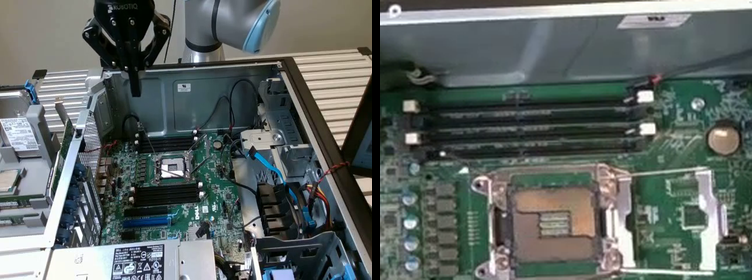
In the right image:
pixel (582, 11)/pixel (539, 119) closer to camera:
Pixel (582, 11)
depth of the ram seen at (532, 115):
36.6 centimetres
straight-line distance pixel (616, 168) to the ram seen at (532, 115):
6.4 centimetres
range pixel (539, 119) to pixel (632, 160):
6.7 centimetres
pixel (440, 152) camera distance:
35.1 centimetres
